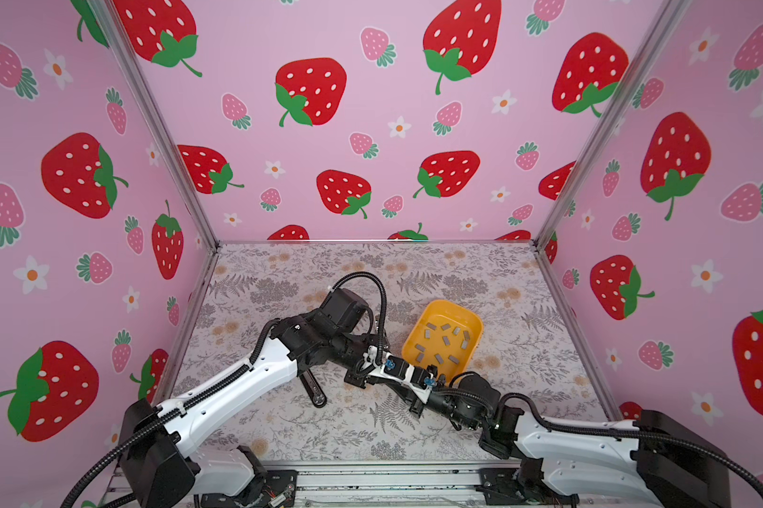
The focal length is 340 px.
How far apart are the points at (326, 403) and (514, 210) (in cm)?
87.9
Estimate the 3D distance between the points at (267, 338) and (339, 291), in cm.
14.0
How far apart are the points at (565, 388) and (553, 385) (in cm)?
3.1
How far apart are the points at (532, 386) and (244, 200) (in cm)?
101.9
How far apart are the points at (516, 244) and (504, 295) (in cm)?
26.2
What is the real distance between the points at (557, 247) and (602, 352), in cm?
39.0
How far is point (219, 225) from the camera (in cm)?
121.5
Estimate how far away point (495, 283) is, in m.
1.128
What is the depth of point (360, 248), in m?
1.219
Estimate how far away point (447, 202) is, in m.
1.146
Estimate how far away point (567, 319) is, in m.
1.074
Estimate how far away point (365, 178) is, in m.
1.079
